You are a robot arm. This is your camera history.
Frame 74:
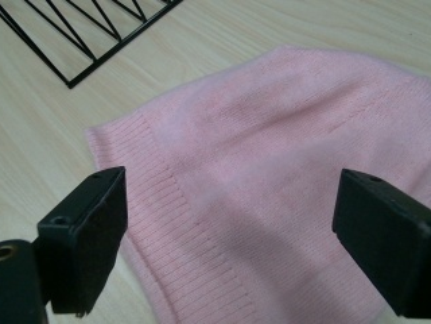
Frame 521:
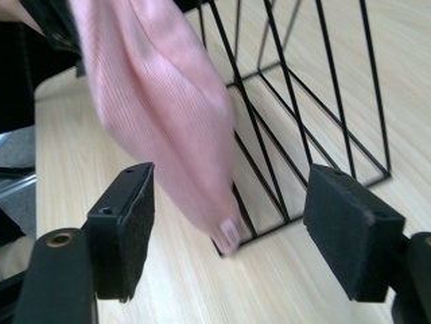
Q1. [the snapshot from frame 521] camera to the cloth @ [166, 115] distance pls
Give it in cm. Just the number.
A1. 16.3

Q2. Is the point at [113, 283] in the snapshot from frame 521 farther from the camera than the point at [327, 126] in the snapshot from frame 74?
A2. No.

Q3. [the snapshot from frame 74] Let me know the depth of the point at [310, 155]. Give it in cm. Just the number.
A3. 17.5

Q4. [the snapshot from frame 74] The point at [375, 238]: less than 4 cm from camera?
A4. No.

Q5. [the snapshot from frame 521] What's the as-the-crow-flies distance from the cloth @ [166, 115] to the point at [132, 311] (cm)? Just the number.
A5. 17.4

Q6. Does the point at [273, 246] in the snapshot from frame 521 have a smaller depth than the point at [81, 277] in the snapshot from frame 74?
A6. No.

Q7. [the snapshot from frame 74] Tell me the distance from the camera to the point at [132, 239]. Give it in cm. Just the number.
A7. 17.1

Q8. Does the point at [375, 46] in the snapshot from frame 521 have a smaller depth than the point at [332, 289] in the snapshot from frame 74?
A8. No.

